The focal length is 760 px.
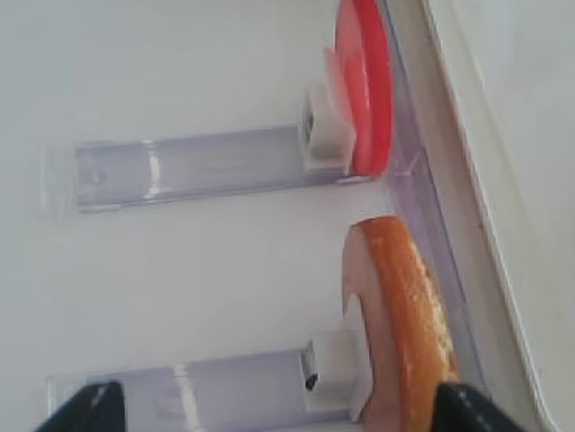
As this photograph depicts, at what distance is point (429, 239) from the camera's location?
0.359m

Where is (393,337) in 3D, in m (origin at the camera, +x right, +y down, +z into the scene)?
(0.034, 0.039, 0.242)

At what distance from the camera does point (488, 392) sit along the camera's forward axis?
329mm

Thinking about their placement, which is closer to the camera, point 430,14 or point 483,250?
point 483,250

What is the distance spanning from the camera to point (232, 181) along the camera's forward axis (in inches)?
14.51

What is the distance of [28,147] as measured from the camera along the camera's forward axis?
0.371 metres

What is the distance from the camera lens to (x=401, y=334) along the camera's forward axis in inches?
9.44

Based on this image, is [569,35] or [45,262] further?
[569,35]

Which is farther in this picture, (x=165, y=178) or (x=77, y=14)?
(x=77, y=14)

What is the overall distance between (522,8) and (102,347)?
284mm

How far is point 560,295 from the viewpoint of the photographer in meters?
0.352

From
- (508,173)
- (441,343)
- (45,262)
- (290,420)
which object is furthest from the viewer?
(508,173)

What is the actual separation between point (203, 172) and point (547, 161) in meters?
0.170

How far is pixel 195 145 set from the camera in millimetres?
376

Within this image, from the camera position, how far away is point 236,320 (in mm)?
338

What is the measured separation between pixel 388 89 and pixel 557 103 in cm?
13.4

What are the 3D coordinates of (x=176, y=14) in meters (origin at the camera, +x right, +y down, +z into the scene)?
(-0.059, -0.107, 0.411)

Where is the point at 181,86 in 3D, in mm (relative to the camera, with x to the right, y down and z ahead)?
(-54, -66, 391)

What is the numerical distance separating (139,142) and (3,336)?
11.1 cm

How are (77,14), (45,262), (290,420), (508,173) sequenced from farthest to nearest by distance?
(77,14)
(508,173)
(45,262)
(290,420)

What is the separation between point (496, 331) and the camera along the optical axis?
0.341 metres

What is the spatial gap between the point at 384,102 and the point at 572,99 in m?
0.142

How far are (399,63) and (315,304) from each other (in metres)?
0.142
